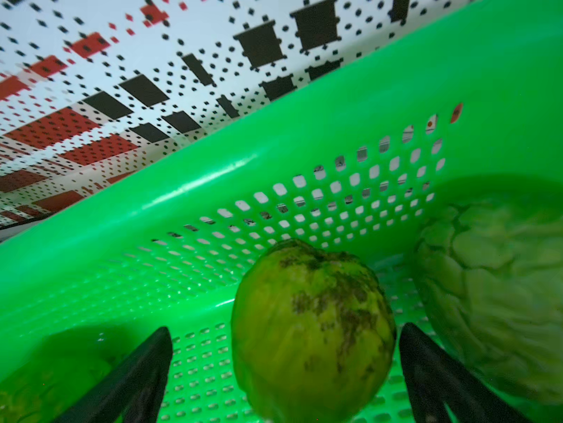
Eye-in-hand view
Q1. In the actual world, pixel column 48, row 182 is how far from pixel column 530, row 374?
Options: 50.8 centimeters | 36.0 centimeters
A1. 36.0 centimeters

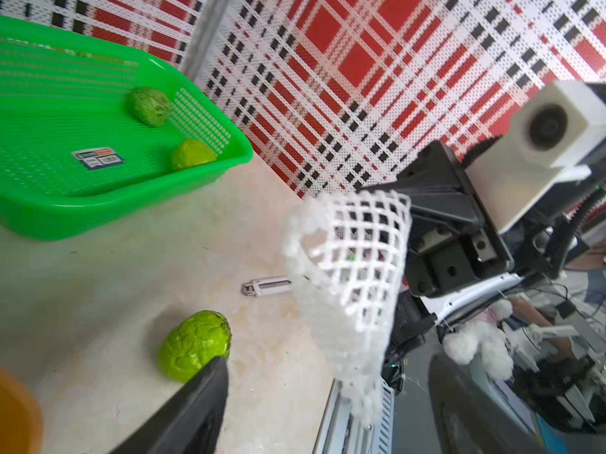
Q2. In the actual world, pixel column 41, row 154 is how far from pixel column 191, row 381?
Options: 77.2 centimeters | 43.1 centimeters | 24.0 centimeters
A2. 43.1 centimeters

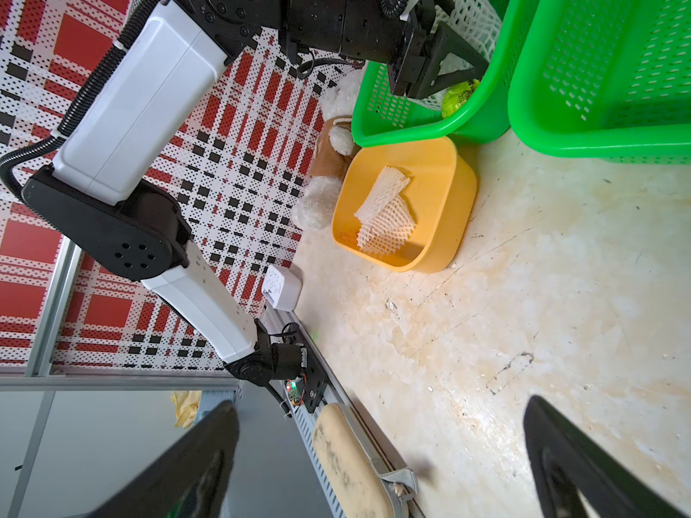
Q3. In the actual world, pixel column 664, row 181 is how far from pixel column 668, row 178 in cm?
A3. 0.3 centimeters

